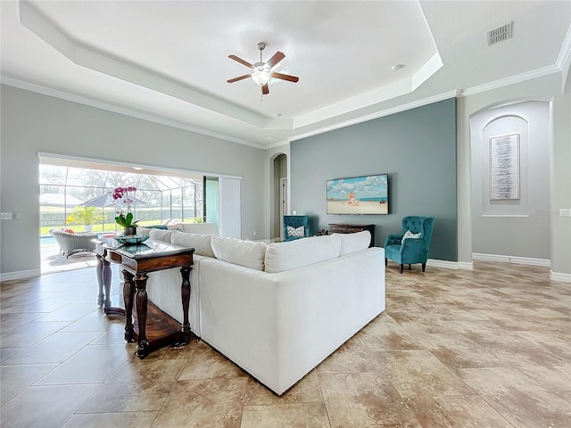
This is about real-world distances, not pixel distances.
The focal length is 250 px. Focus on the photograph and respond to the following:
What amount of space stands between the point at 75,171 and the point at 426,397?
10.3 meters

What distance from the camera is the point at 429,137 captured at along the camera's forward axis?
4633 millimetres

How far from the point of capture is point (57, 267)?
4812 millimetres

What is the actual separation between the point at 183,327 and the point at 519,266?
19.3 feet

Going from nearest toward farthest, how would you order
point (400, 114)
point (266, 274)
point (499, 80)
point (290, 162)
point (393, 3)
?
point (266, 274), point (393, 3), point (499, 80), point (400, 114), point (290, 162)

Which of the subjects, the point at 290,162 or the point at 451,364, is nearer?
the point at 451,364

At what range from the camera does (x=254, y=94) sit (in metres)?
4.79

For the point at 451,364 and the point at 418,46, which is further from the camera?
the point at 418,46

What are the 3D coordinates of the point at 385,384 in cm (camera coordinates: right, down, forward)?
(63, 106, 153)

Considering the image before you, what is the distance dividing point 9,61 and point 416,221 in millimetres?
6634

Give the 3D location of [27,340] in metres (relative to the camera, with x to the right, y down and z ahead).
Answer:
(-2.20, 1.07, 2.09)

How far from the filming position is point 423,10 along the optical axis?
2.49 m

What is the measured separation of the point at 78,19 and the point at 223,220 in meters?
4.76

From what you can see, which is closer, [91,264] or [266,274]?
[266,274]

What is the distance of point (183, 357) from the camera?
185 centimetres

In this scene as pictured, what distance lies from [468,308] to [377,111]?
399 centimetres

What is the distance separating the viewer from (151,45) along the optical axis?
131 inches

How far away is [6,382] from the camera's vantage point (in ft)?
5.10

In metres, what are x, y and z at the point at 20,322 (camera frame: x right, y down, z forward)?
(-2.60, 1.06, 2.41)

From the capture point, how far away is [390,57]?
362cm

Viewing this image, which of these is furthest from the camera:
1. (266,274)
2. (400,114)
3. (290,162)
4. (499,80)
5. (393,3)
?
(290,162)

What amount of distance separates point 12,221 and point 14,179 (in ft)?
2.17

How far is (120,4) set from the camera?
103 inches
